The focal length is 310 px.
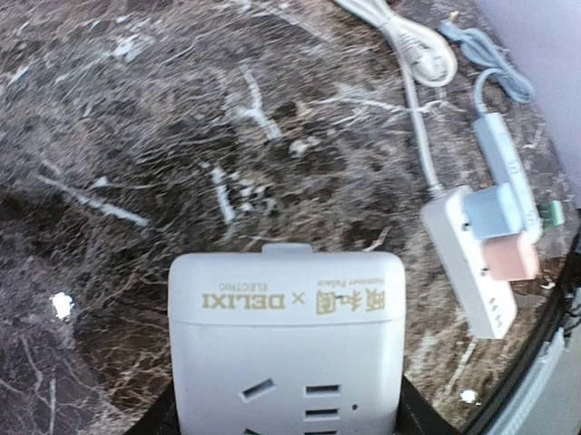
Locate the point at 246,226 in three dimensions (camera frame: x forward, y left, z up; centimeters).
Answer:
(20.6, 2.4, -0.5)

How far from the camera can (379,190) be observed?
0.828 feet

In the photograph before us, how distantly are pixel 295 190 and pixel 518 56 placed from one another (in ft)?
2.294

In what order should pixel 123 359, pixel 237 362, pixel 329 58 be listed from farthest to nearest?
pixel 329 58 > pixel 123 359 > pixel 237 362

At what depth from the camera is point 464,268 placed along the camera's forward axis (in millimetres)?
248

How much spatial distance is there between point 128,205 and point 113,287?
0.172 ft

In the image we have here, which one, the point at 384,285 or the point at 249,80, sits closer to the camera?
the point at 384,285

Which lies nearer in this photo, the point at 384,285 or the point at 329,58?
the point at 384,285

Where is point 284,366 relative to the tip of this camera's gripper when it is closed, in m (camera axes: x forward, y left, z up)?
(-0.030, 0.002, 0.022)

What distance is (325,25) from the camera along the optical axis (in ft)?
0.895

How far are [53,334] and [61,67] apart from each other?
0.190 metres

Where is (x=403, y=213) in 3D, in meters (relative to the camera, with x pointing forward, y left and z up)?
(0.258, -0.105, 0.005)

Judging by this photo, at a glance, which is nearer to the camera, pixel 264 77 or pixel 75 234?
pixel 75 234

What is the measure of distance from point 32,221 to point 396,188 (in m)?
0.282

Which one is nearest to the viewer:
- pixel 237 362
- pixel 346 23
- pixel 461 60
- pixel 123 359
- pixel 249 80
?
pixel 237 362

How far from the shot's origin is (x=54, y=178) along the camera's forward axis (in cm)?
16.3

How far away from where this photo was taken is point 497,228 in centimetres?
22.3

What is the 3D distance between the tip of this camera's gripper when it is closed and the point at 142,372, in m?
0.122

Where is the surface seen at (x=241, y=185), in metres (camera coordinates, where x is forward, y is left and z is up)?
(0.210, 0.029, 0.023)

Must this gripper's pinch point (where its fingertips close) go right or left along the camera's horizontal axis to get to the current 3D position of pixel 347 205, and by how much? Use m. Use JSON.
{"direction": "right", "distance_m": 0.047}

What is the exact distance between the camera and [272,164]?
0.727 ft

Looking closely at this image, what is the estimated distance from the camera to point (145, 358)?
16.6 cm

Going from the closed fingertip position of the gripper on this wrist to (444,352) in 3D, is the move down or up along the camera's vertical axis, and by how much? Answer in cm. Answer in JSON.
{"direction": "down", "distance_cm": 7.3}

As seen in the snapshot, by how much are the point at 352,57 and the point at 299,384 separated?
298 mm

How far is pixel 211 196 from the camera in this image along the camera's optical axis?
0.201m

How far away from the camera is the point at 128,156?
185 millimetres

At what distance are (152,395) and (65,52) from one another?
246 millimetres
